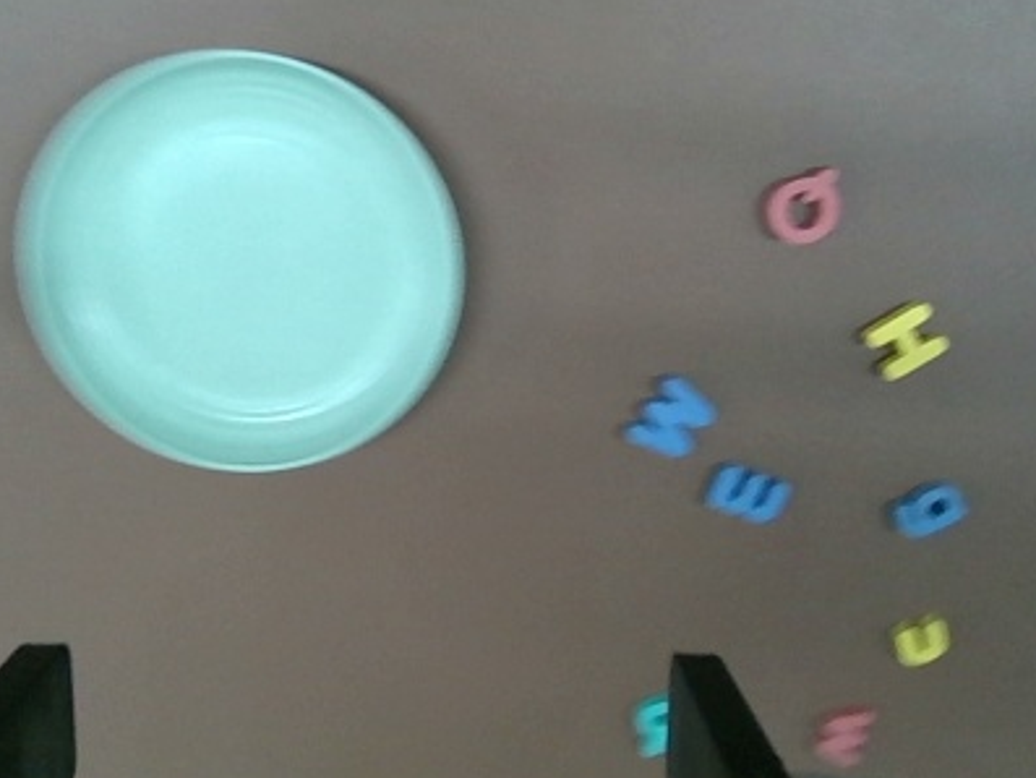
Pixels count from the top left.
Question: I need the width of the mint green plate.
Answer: approximately 20.2 cm

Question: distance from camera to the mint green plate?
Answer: approximately 48.0 cm

